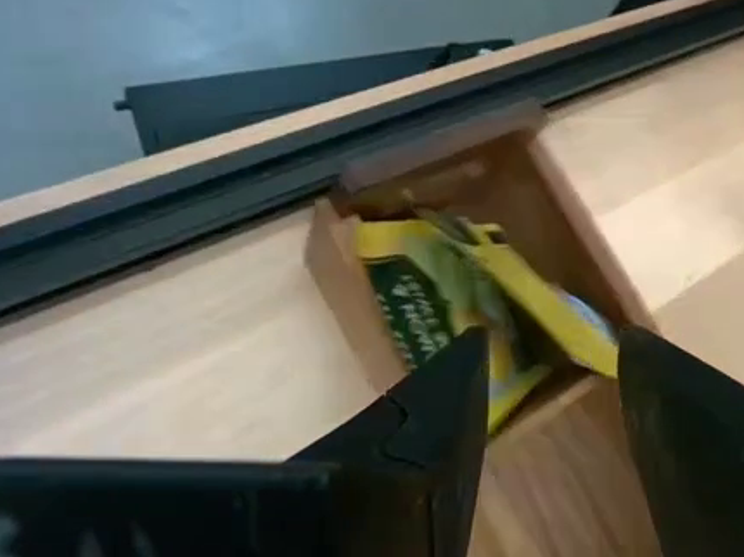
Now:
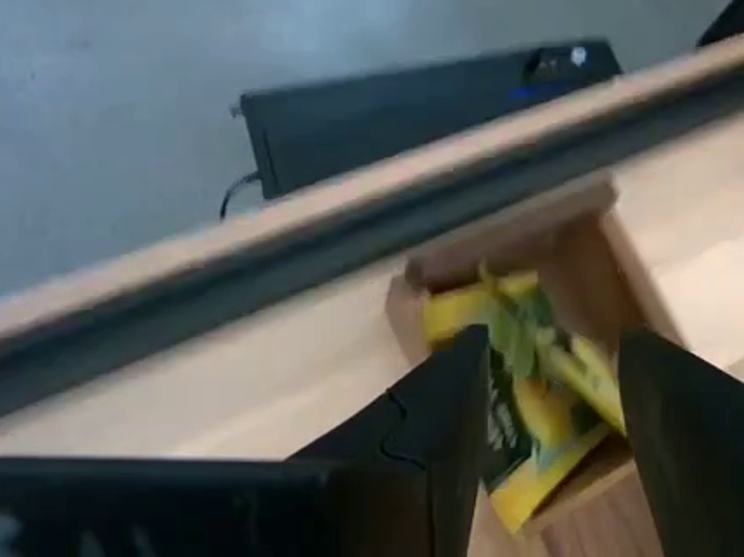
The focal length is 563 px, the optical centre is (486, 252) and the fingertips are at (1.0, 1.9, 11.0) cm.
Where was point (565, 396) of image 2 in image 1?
[506, 331]
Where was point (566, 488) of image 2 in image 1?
[512, 420]
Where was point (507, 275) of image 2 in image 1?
[439, 210]
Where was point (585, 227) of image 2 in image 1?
[517, 155]
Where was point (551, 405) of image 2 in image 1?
[492, 335]
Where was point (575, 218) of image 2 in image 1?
[503, 141]
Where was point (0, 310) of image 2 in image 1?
out of view
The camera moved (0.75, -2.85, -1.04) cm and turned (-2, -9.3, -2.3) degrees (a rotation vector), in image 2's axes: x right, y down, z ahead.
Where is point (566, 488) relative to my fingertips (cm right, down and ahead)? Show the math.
Match in image 1: (512, 420)
Lens distortion: small
Without the rotation = (512, 420) rotated by (2, 9.3, 2.3) degrees = (598, 405)
Parallax in y = 405 − 488 = -83 px
Pixels from centre = 405 − 252 = 153 px
Depth = (focal length × move down − pixels from centre × move ahead) / parallax = (563 × (-2.85) − 153 × (-1.04)) / (-83) = (-1604.55 − (-159.12)) / (-83) = -1445.43 / (-83) = 17.4 cm
Right of the camera = (x − centre x) × depth / focal length = (566 − 486) × 17.4 / 563 = 2.5 cm
Down from the camera = (y − centre y) × depth / focal length = (488 − 252) × 17.4 / 563 = 7.3 cm
From the fingertips = (right, down, depth) − fingertips = (2.5, 7.3, 17.4) − (1.0, 1.9, 11.0) = (1.5, 5.4, 6.4) cm
Would the fingertips close on that exact spot? no
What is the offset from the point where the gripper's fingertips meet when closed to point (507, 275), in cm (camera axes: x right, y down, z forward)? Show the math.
Match in image 1: (439, 210)
Lens distortion: small
Without the rotation = (439, 210) rotated by (2, 9.3, 2.3) degrees = (533, 190)
Parallax in y = 190 − 275 = -85 px
Pixels from centre = 190 − 252 = -62 px
Depth = (focal length × move down − pixels from centre × move ahead) / parallax = (563 × (-2.85) − (-62) × (-1.04)) / (-85) = (-1604.55 − 64.48) / (-85) = -1669.03 / (-85) = 19.6 cm
Right of the camera = (x − centre x) × depth / focal length = (507 − 486) × 19.6 / 563 = 0.7 cm
Down from the camera = (y − centre y) × depth / focal length = (275 − 252) × 19.6 / 563 = 0.8 cm
From the fingertips = (right, down, depth) − fingertips = (0.7, 0.8, 19.6) − (1.0, 1.9, 11.0) = (-0.3, -1.1, 8.6) cm
Would the fingertips close on that exact spot? no
